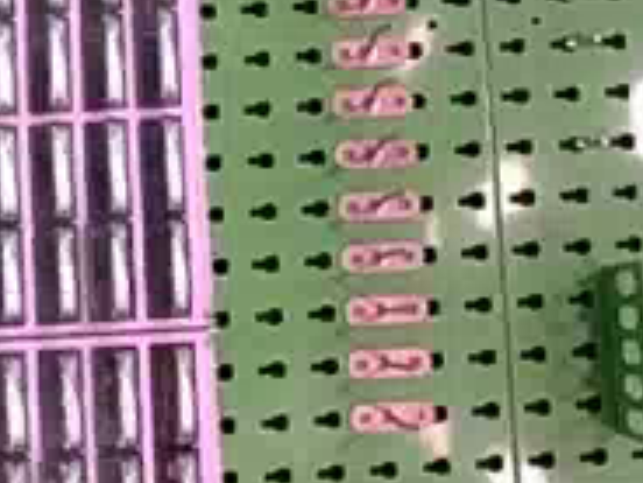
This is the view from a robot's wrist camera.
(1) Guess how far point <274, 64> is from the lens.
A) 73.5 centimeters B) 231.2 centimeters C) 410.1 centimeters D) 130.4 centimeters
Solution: A
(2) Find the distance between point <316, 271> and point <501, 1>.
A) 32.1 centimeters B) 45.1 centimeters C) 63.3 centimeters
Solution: A
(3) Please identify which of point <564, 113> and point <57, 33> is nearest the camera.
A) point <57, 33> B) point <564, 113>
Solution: A
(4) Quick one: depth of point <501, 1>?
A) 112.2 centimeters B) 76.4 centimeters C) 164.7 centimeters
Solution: B
